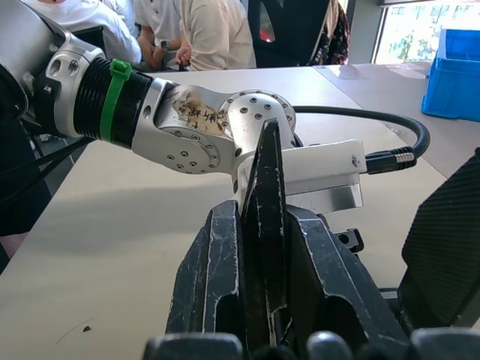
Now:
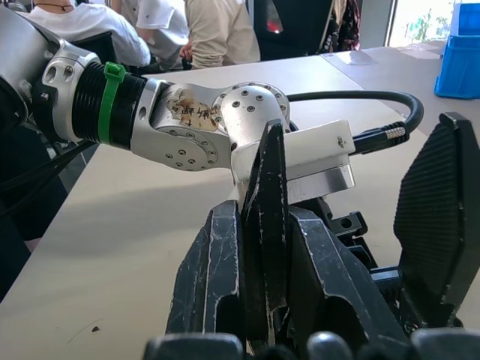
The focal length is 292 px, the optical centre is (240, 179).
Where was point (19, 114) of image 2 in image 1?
[20, 106]
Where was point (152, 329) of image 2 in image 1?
[148, 331]
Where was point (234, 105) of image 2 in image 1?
[242, 111]
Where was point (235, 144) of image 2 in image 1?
[239, 149]
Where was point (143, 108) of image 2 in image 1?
[148, 107]
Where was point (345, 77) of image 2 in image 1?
[337, 90]
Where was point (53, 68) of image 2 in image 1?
[58, 61]
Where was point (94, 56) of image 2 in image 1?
[100, 52]
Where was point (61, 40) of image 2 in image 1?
[67, 33]
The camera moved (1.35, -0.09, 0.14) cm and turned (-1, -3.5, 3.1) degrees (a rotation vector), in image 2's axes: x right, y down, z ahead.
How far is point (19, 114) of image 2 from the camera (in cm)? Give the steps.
Same point in image 1: (20, 106)
Lens distortion: too large to triangulate
Estimated depth: about 19.2 cm
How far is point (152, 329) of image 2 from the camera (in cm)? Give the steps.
Same point in image 1: (148, 331)
Lens distortion: small
With the camera's turn undone = (148, 331) rotated by (1, 3.5, -3.1) degrees = (176, 326)
Shift in x = 176 - 152 = 24 px
Pixels from centre = 176 - 240 = -64 px
Depth = (focal length * move right - pixels from centre * move ahead) / shift = (292 * 1.35 - (-64) * 0.14) / 24 = (394.2 - (-8.96)) / 24 = 403.16 / 24 = 16.8 cm
